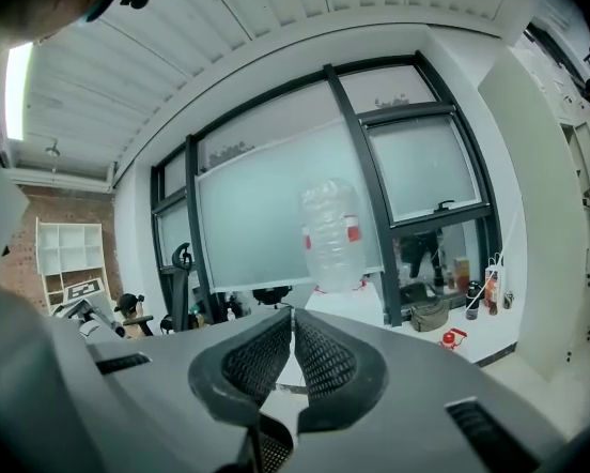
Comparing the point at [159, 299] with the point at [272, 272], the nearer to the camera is the point at [272, 272].
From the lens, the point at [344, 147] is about 113 cm away.
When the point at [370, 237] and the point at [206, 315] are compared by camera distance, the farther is the point at [206, 315].
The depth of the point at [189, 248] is 165 cm.
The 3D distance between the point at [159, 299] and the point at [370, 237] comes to 258 cm.
